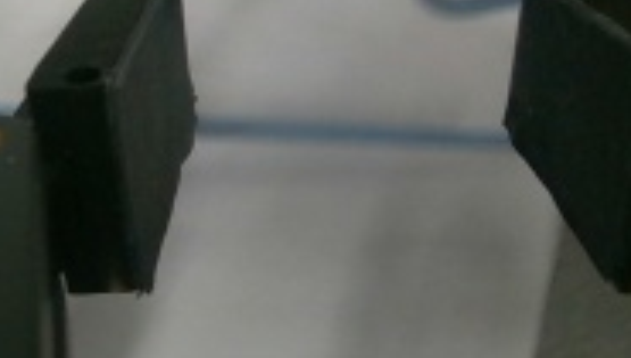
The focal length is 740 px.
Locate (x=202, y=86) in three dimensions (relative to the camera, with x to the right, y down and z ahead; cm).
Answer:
(-2.6, -2.2, 17.1)

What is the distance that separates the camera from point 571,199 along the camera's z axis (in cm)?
10.1

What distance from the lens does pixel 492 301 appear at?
192 millimetres

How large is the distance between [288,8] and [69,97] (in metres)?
0.125

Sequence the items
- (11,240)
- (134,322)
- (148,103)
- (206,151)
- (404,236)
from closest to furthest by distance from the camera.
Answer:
(11,240)
(148,103)
(134,322)
(206,151)
(404,236)

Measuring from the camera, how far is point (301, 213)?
17.2cm

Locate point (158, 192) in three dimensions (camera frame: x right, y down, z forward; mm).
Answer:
(-20, 2, 96)

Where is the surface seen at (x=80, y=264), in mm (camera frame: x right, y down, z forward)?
(-27, 10, 87)

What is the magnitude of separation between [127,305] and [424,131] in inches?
3.84

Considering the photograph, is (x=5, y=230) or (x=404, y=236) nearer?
(x=5, y=230)

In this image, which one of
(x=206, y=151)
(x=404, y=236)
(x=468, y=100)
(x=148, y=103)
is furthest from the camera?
(x=468, y=100)

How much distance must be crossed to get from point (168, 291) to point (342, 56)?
0.084 m

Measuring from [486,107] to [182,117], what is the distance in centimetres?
13.4

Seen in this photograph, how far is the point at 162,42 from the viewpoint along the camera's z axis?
98mm

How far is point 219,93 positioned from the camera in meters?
0.173

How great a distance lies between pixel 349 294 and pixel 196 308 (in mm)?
37

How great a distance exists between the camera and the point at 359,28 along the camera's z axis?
20.8cm

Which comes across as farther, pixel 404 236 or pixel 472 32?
pixel 472 32

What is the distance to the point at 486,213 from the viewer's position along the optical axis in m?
0.204

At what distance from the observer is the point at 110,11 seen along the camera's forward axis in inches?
3.73

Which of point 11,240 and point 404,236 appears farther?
point 404,236

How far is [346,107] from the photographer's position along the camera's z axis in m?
0.193

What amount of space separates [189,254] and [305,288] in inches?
1.08
